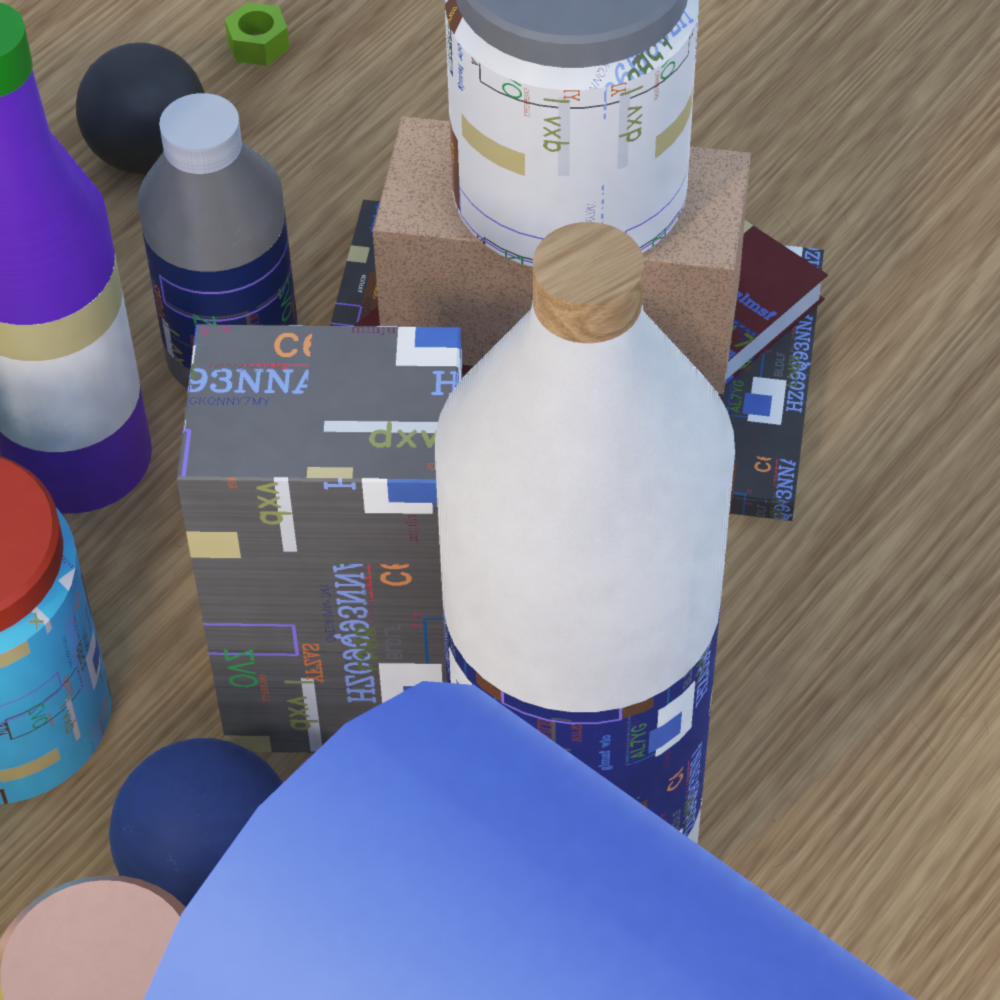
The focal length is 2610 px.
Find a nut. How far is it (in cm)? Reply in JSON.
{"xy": [257, 23], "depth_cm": 120.3}
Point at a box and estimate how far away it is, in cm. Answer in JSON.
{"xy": [315, 520], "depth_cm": 85.5}
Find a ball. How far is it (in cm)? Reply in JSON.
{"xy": [186, 811], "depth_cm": 88.5}
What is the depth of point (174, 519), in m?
1.039
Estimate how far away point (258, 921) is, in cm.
45.0
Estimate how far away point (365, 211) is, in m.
1.124
